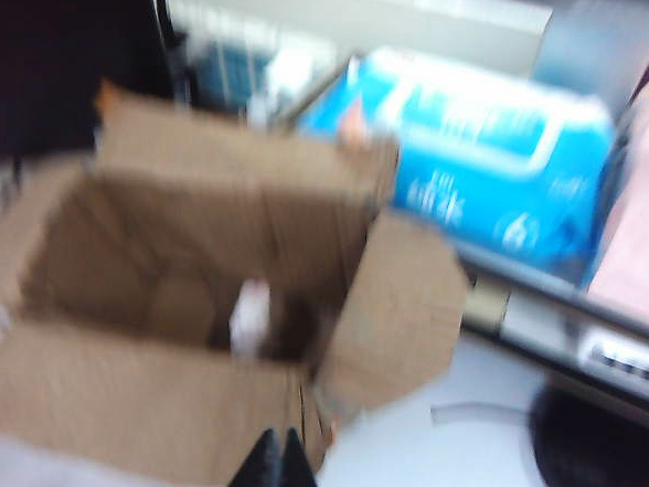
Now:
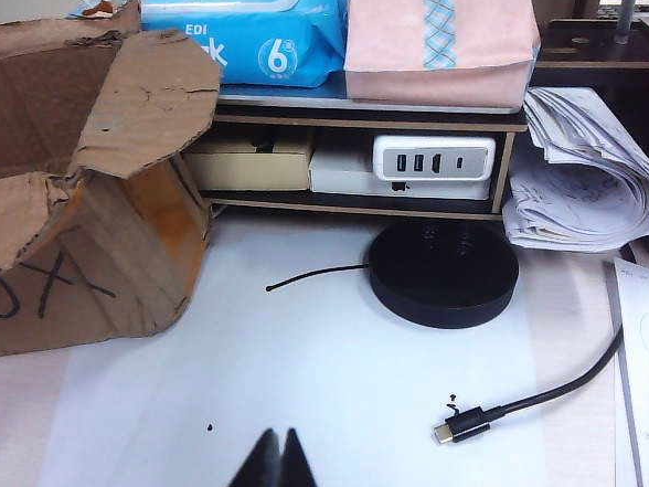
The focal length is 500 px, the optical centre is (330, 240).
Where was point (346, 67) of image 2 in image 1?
[591, 282]
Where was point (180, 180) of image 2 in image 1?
hidden
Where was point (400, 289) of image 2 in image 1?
[565, 477]
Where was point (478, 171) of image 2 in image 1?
out of view
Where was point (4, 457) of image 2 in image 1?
out of view
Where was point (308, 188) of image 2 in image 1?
[497, 323]
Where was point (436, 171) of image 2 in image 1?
[642, 380]
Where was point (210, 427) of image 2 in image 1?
out of view
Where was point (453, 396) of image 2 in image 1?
out of view
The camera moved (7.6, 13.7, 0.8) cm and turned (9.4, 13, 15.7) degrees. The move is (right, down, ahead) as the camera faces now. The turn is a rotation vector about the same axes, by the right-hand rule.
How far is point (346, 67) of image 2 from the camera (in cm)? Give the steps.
Match in image 1: (591, 282)
Lens distortion: small
Corrected for the turn = (591, 282) rotated by (-9.4, -13, -15.7) degrees = (476, 305)
Parallax in y = 305 − 67 = 238 px
Pixels from centre = 305 − 240 = 65 px
Depth = (focal length × move down − pixels from centre × move ahead) / parallax = (500 × 13.7 − 65 × 0.8) / 238 = (6850 − 52) / 238 = 6798 / 238 = 28.6 cm
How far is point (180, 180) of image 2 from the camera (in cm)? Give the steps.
Match in image 1: hidden, so can't triangulate
Depth by eye ≈ 32.0 cm
